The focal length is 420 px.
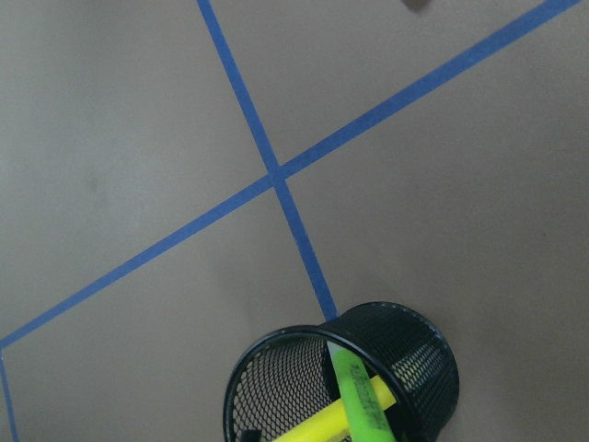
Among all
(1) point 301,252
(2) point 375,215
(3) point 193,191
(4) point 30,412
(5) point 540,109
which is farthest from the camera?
(4) point 30,412

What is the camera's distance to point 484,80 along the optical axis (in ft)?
0.752

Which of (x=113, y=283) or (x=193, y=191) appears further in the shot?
(x=113, y=283)

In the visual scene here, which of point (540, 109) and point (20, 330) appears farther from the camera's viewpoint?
point (20, 330)

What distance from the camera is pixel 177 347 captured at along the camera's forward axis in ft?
1.095

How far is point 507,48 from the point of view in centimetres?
22.4

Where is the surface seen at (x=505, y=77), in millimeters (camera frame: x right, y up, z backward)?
(111, 75, -224)

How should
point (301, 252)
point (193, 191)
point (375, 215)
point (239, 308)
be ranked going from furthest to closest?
point (193, 191) > point (239, 308) > point (301, 252) > point (375, 215)

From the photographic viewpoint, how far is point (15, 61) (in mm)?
467

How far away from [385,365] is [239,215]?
17.6cm

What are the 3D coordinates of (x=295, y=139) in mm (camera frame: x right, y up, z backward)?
(1, 54, -286)

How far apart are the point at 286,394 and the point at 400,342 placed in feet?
0.223

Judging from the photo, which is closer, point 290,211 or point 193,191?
point 290,211

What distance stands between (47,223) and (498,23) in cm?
42.4

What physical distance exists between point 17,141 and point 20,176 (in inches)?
1.55

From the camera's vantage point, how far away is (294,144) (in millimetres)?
287

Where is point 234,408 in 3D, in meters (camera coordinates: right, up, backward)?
(-0.028, -0.087, -0.196)

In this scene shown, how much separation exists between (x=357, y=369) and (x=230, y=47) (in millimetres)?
251

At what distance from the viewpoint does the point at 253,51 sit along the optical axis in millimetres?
306

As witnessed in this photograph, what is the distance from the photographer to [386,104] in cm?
25.6

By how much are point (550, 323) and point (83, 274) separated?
373mm

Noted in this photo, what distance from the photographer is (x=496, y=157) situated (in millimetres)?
225

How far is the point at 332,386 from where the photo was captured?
23.3 centimetres
